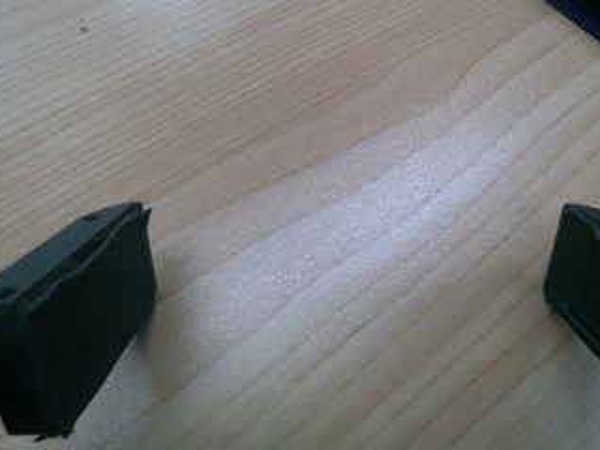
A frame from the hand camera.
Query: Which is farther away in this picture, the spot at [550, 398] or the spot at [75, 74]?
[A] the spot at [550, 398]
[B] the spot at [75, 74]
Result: B
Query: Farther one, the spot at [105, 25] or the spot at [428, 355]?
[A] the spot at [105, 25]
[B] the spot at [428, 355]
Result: A
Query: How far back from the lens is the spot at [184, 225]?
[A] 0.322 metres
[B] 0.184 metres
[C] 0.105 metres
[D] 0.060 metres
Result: C
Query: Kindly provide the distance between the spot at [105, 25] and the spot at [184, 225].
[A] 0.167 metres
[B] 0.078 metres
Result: B
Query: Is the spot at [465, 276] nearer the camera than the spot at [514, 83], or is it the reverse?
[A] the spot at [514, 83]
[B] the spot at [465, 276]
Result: B
